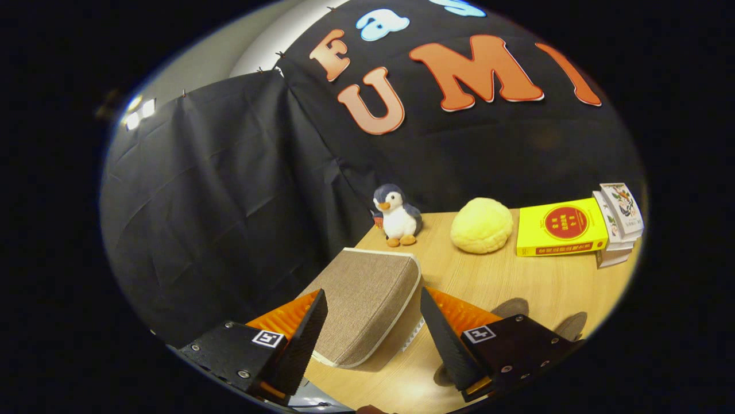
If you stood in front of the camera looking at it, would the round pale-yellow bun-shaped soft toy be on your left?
Yes
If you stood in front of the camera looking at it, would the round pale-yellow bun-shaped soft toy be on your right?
No
